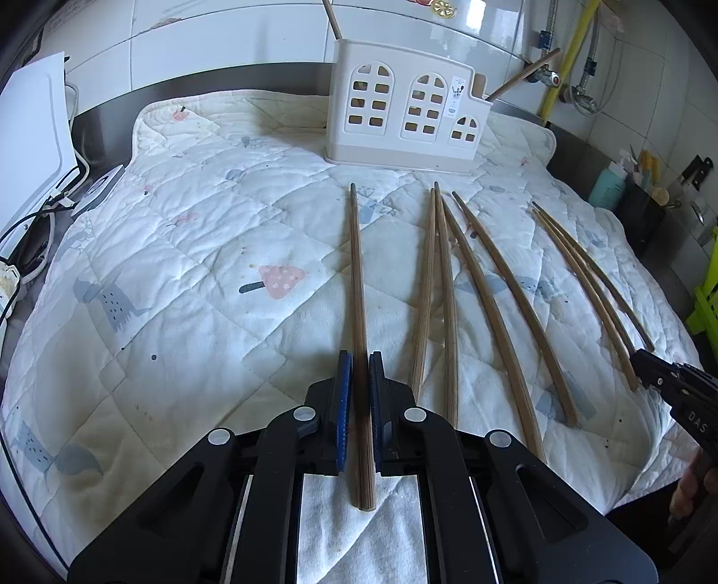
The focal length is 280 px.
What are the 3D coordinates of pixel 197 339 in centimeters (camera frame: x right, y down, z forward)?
(-8.1, 2.4, 11.9)

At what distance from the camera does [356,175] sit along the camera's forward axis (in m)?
0.262

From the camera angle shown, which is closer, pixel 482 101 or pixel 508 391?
pixel 508 391

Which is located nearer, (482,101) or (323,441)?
(323,441)

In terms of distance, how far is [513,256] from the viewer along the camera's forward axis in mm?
206

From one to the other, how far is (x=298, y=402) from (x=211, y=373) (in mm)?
43

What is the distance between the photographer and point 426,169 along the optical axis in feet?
0.990

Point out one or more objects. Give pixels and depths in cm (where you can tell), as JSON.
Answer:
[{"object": "cream utensil holder", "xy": [404, 121], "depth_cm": 25.5}, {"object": "white board", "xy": [31, 126]}, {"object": "quilted white cloth", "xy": [179, 233], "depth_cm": 17.1}]

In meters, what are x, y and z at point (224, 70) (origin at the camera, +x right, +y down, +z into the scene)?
(-0.199, -0.319, 0.269)

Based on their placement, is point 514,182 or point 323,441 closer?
point 323,441

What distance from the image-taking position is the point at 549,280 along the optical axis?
0.631ft

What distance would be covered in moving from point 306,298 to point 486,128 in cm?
46.0

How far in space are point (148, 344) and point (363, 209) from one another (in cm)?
18.1

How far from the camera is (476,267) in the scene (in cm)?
18.3

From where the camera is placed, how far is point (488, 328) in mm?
150

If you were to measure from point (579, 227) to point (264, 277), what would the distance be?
389 mm

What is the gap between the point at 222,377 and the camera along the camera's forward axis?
0.358 feet

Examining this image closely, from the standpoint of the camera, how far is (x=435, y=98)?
0.237 meters
